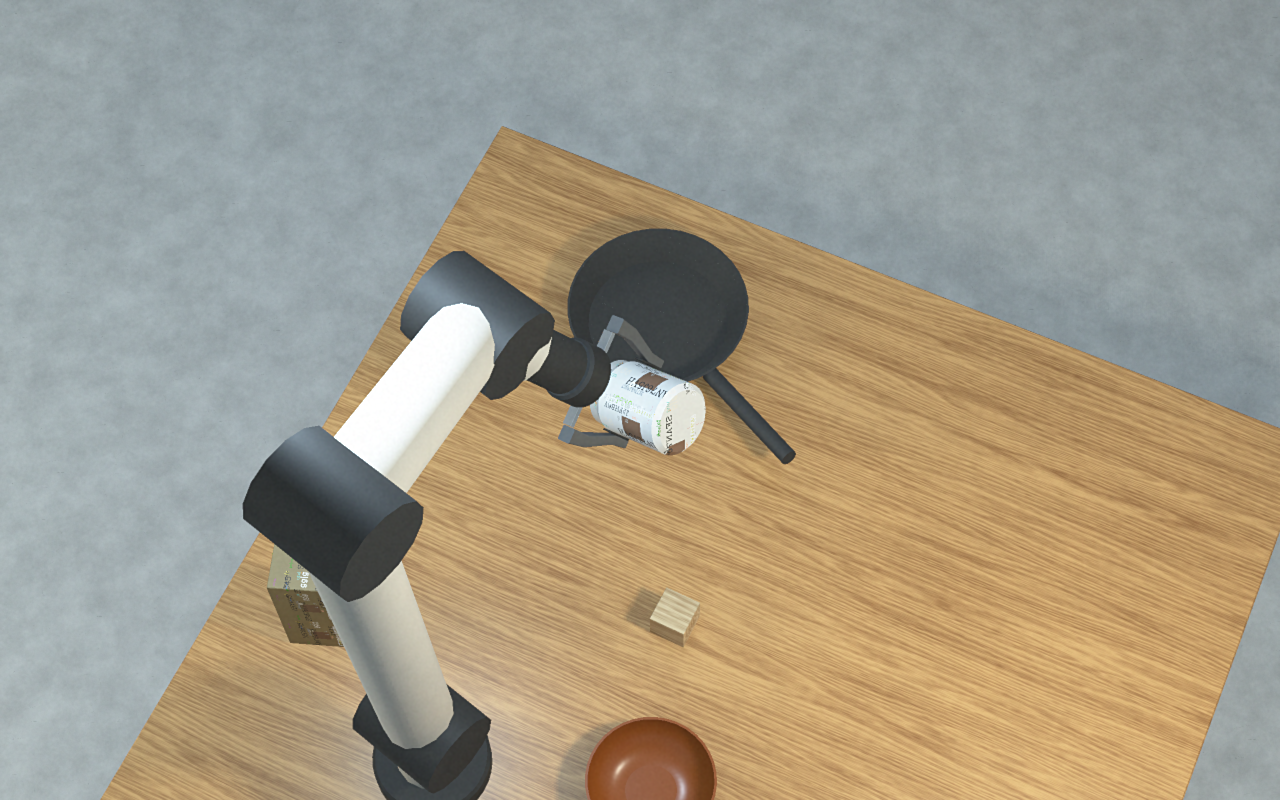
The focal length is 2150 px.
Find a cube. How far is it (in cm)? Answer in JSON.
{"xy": [674, 617], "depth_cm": 263.9}
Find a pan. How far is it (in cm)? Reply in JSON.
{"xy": [671, 310], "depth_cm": 288.5}
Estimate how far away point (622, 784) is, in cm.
258.6
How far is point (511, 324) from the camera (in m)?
2.158
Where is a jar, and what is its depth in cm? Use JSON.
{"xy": [651, 407], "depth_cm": 238.0}
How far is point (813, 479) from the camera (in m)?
2.774
